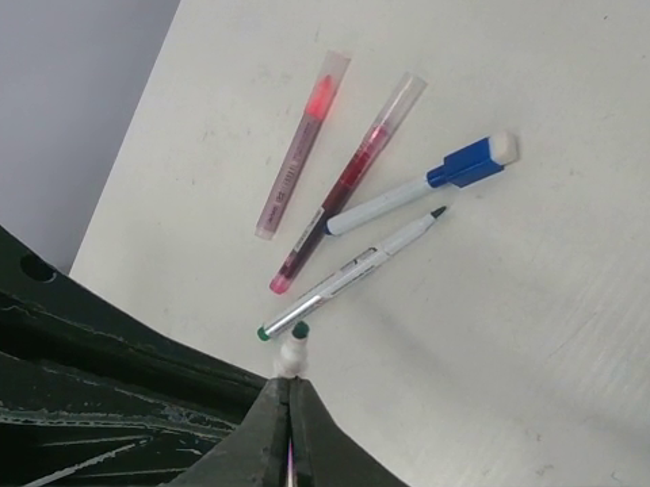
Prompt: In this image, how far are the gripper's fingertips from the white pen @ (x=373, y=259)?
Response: approx. 6.5 in

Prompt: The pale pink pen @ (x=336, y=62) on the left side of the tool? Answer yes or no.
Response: no

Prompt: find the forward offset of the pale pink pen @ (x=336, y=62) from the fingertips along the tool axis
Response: approx. 10.4 in

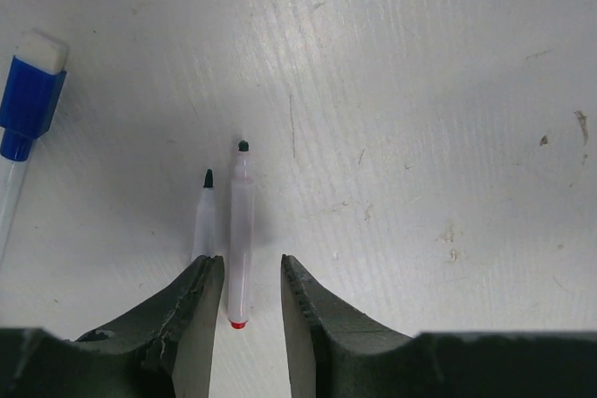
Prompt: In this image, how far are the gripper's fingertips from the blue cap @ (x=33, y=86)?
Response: approx. 3.7 in

